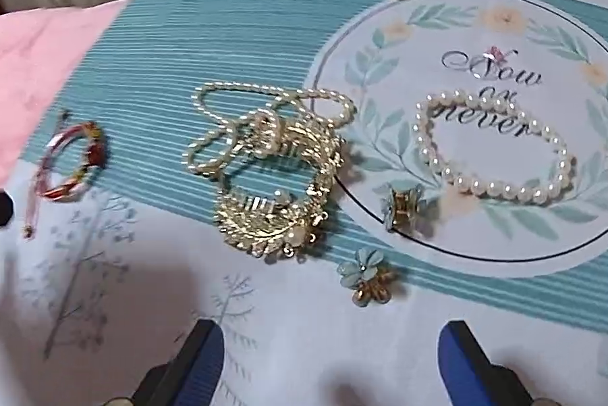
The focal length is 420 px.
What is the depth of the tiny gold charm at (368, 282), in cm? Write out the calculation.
Real span ≈ 2.2 cm
Opposite edges: (355, 253), (377, 302)
Apparent span = sqrt((377 - 355)^2 + (302 - 253)^2) = 54 px
Distance = focal length * real span / apparent span = 420 * 2.2 / 54 = 17.1 cm
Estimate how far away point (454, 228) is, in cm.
17.5
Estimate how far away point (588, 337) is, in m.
0.142
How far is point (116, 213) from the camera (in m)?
0.214
